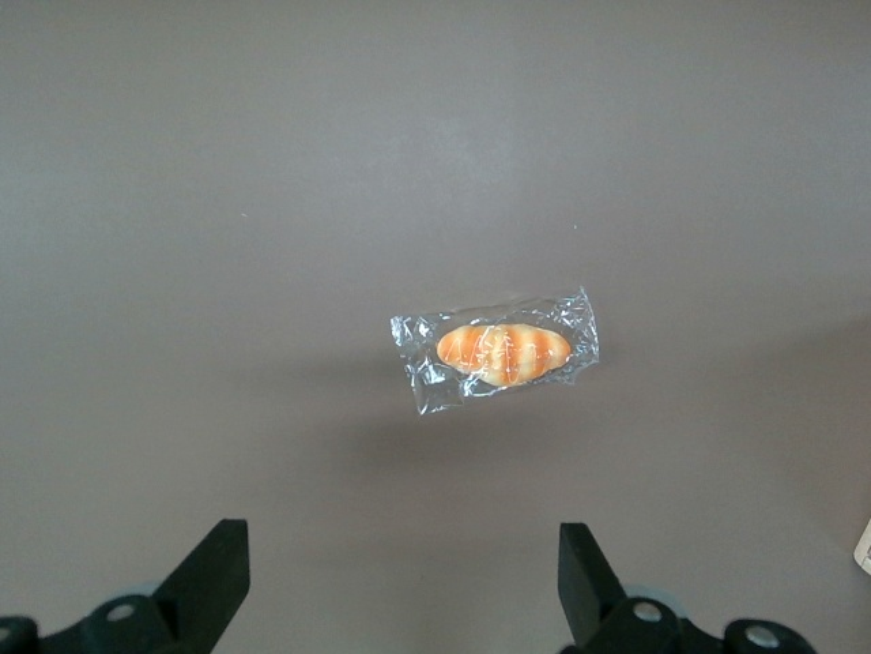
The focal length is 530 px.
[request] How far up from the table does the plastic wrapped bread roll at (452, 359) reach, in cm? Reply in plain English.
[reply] The plastic wrapped bread roll at (452, 359) rises 1.9 centimetres from the table.
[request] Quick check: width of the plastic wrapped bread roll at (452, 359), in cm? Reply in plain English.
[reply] The real width of the plastic wrapped bread roll at (452, 359) is roughly 9.1 centimetres.
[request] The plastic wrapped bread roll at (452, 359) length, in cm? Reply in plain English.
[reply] The true length of the plastic wrapped bread roll at (452, 359), not its pixel size, is 20.1 centimetres.
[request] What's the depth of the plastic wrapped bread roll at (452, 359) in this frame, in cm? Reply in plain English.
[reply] Relative to the camera, the plastic wrapped bread roll at (452, 359) sits at a depth of 54.7 centimetres.
